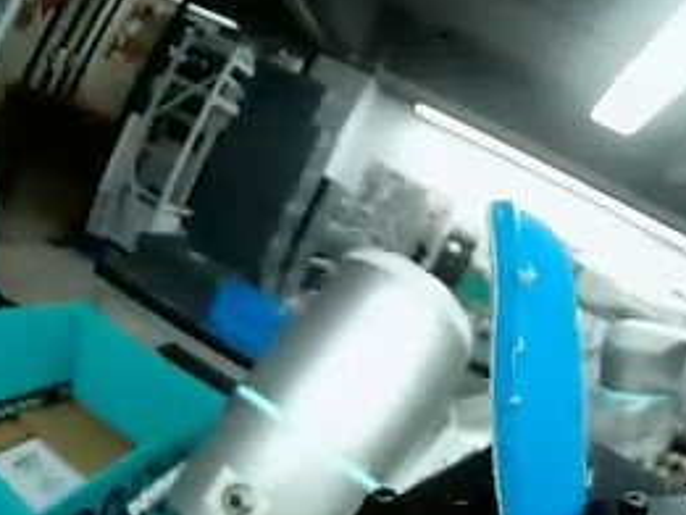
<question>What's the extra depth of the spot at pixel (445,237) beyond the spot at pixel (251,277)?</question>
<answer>2.62 meters.</answer>
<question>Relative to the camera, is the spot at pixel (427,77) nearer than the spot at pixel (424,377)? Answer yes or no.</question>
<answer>No.</answer>
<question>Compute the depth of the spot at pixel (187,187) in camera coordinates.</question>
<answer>4.49 meters.</answer>
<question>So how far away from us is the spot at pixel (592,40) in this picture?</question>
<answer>3.17 meters.</answer>
